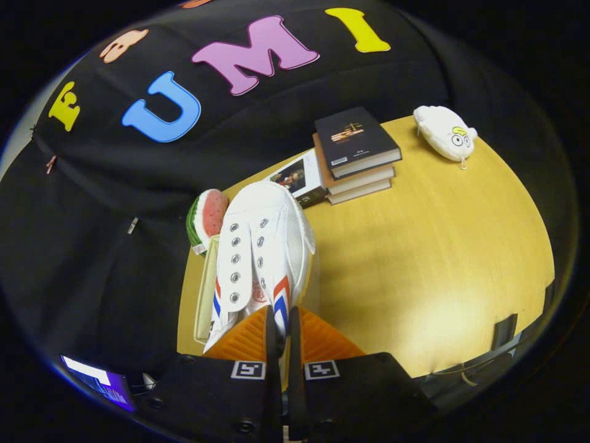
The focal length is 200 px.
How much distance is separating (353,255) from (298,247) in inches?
11.50

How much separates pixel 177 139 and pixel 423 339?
1.04m

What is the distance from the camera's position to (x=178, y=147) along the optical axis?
701 millimetres

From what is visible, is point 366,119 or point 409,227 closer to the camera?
point 409,227

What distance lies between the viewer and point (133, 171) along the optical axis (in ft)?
2.35

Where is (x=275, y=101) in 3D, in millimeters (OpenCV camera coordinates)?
(-64, -501, 611)

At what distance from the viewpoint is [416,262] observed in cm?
33.2

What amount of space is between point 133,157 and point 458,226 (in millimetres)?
1180

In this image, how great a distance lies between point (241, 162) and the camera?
825 mm

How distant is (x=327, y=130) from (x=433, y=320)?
58.2 cm

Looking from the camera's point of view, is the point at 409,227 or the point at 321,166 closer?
the point at 409,227

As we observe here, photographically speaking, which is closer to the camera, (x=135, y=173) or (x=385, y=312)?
(x=385, y=312)

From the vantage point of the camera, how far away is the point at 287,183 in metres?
0.56

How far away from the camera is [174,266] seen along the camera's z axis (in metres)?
1.04

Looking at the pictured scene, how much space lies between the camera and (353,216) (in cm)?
46.8

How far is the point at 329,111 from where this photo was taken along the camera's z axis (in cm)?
65.6

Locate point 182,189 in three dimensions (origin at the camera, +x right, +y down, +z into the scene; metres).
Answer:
(-0.559, -0.187, 0.885)
